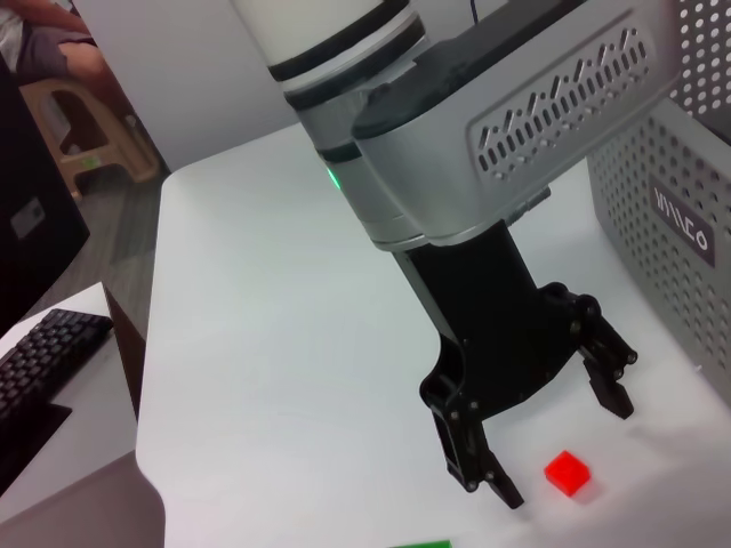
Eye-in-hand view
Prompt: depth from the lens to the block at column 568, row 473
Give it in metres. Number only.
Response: 0.346

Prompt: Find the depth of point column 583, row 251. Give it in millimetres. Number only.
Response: 473

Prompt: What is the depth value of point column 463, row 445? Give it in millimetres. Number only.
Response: 298

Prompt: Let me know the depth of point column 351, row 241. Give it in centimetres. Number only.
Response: 56.7

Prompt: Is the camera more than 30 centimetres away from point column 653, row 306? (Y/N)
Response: Y

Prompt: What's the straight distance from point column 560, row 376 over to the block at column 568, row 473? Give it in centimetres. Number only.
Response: 6.9

